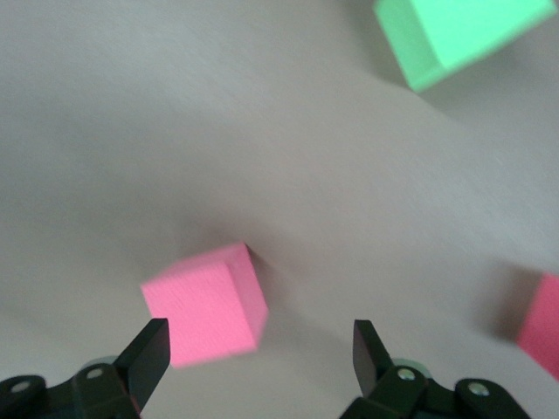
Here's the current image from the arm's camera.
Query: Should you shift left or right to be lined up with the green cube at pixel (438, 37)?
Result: right
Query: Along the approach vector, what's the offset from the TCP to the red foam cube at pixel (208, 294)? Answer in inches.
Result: approximately 2.0 in
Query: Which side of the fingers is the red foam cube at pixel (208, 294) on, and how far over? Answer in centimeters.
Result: left 3.6 cm
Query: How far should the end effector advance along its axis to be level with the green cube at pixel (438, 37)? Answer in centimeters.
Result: approximately 2.9 cm
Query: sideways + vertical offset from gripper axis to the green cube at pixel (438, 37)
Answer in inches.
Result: right 3.7 in and up 6.1 in
